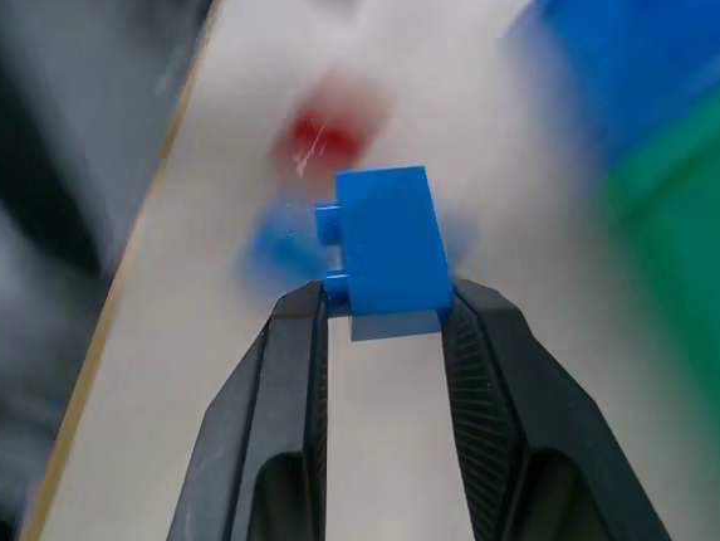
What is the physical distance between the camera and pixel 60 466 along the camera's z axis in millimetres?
147

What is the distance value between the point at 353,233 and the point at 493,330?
0.03 m

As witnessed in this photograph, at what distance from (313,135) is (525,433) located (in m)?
0.18

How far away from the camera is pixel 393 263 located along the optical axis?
94 mm

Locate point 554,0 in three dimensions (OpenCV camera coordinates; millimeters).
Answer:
(91, -125, 226)

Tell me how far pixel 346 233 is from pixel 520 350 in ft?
0.13

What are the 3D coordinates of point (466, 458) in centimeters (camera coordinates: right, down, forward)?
(1.7, 3.0, 8.1)

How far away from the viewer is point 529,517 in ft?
0.21

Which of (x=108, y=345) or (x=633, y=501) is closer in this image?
(x=633, y=501)

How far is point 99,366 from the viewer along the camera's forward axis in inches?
6.51

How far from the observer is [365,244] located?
9.5cm

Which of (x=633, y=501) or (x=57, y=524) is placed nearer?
(x=633, y=501)

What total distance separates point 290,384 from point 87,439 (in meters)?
0.12

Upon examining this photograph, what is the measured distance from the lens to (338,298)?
0.315 ft

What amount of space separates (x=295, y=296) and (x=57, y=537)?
0.11m

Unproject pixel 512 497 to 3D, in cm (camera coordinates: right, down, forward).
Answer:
(1.9, 2.9, 6.4)

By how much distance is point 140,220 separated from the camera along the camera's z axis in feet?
0.67

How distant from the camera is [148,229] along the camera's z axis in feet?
0.65

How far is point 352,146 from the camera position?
0.21 metres
